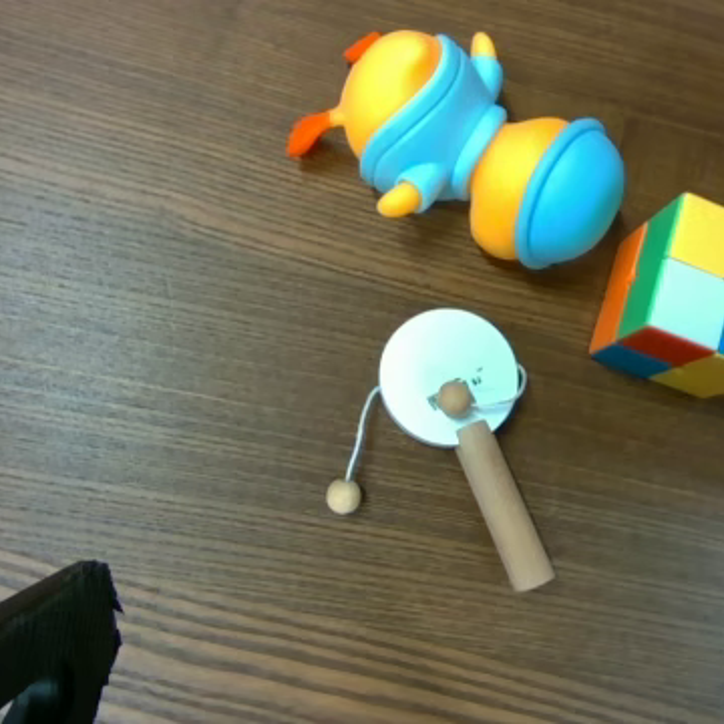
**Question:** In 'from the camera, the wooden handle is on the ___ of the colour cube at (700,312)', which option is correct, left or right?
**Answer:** left

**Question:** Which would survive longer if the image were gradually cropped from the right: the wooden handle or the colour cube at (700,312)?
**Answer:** the wooden handle

